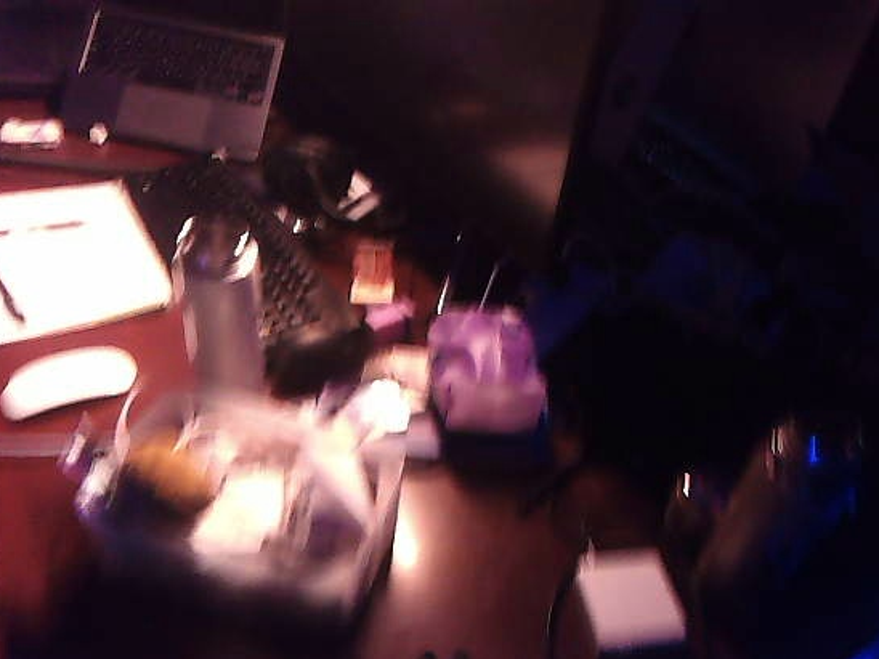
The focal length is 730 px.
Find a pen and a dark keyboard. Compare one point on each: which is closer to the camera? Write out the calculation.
Pen: at (8, 297), depth ≈ 81.2 cm
Dark keyboard: at (146, 52), depth ≈ 113.8 cm
Depths: 81.2 < 113.8
Answer: pen
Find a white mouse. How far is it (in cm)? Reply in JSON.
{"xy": [76, 375], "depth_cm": 74.1}
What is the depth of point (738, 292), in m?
1.034
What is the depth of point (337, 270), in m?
0.956
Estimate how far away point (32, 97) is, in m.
1.160
